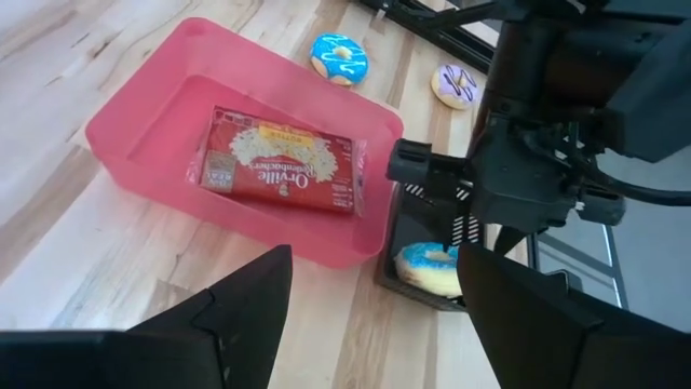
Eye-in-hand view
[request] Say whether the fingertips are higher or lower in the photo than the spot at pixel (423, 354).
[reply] In the photo, the fingertips appear higher than the spot at pixel (423, 354).
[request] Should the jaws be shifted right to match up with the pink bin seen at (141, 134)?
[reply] No
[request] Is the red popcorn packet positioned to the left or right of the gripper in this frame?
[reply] Pretty sure it's left.
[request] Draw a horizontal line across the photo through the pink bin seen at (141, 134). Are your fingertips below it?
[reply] Yes.
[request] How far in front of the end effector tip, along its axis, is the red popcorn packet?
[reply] The red popcorn packet is 25.4 cm ahead.
